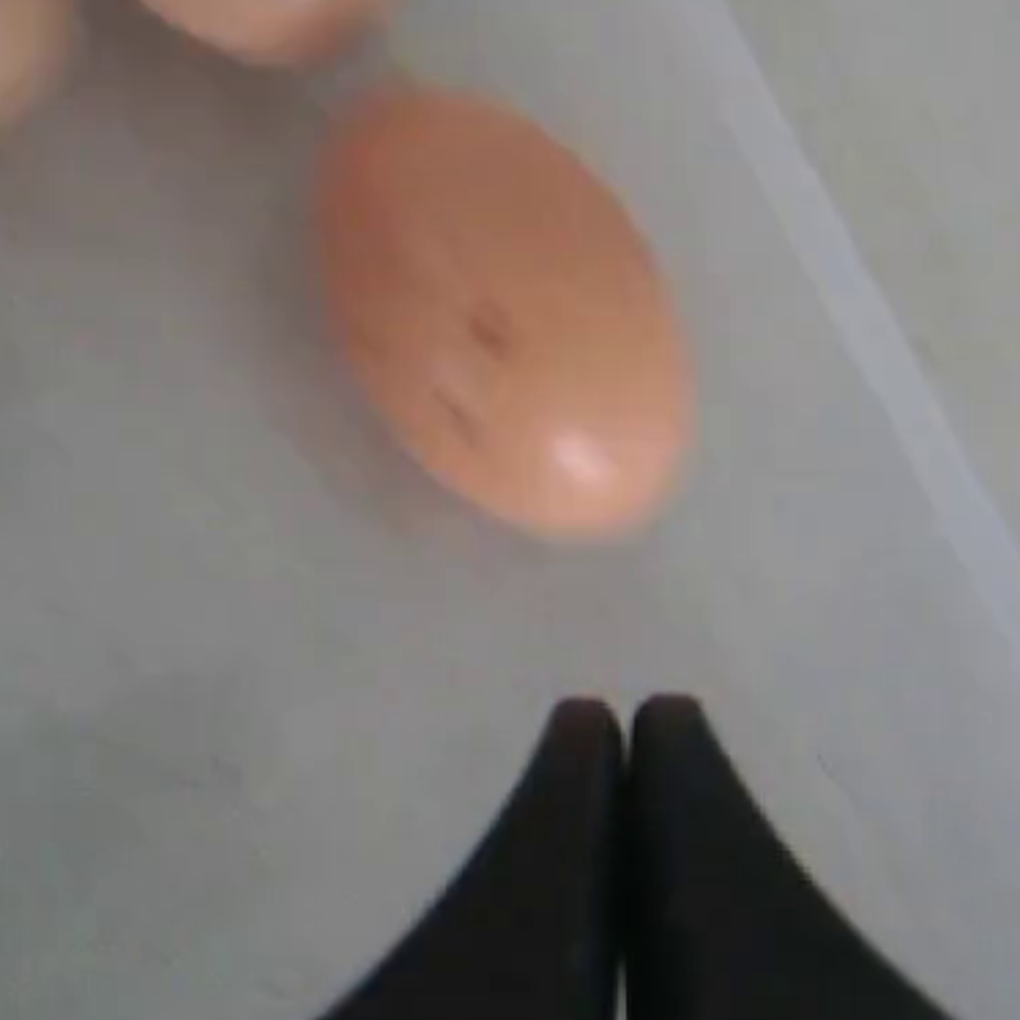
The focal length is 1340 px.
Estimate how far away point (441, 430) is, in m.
0.157
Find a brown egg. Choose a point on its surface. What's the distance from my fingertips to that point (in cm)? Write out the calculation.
Where the fingertips would meet: pixel (632, 794), depth ≈ 12.0 cm
Brown egg: pixel (493, 285), depth ≈ 16.0 cm
Forward = object depth - fingertip depth = 16.0 - 12.0 = 4.0 cm
Right of the fingertips ≈ -1.7 cm
Down from the fingertips ≈ -5.0 cm
Total distance = √(forward² + right² + down²) = √(4.0² + (-1.7)² + (-5.0)²) = 6.6 cm
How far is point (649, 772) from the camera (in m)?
0.100
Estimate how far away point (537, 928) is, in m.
0.080
